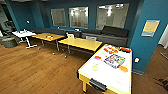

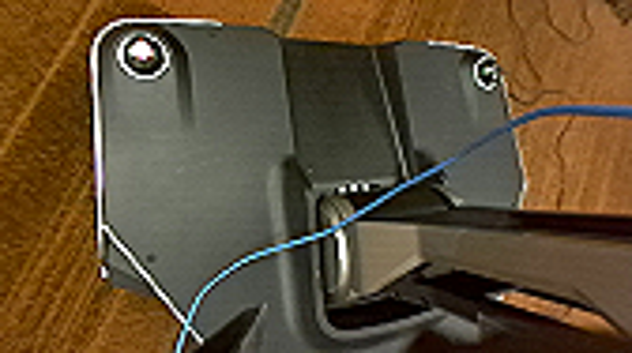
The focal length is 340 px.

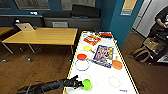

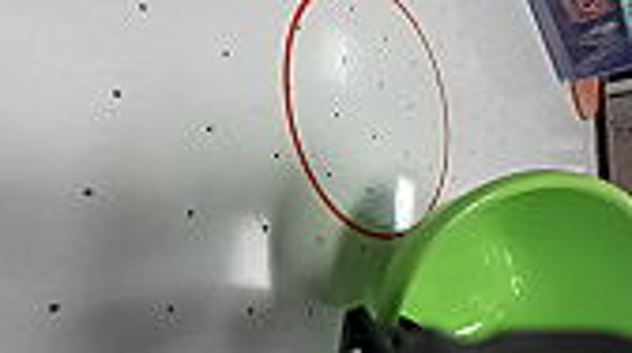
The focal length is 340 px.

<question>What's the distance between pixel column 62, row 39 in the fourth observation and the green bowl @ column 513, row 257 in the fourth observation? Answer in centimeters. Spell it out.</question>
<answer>Twenty centimetres.</answer>
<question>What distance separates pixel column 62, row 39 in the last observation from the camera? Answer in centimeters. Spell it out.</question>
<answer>Eight centimetres.</answer>
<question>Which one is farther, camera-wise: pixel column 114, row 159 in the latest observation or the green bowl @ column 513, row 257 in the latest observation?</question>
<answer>The green bowl @ column 513, row 257 in the latest observation.</answer>
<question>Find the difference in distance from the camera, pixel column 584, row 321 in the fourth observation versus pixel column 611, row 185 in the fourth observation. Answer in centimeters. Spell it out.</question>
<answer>Three centimetres.</answer>
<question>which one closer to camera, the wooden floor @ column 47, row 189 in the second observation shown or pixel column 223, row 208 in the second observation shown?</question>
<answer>Pixel column 223, row 208 in the second observation shown.</answer>
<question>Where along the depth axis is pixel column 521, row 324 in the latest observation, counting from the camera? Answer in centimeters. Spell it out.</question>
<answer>Nineteen centimetres.</answer>
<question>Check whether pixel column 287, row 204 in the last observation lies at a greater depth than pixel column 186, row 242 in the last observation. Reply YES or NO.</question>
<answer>YES.</answer>
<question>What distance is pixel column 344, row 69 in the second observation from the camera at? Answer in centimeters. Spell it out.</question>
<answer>Fifty-five centimetres.</answer>
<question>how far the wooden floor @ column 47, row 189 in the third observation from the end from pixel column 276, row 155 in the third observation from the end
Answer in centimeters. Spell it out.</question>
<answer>Forty-five centimetres.</answer>
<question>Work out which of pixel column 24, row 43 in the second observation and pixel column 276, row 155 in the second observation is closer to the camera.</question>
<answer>Pixel column 276, row 155 in the second observation.</answer>
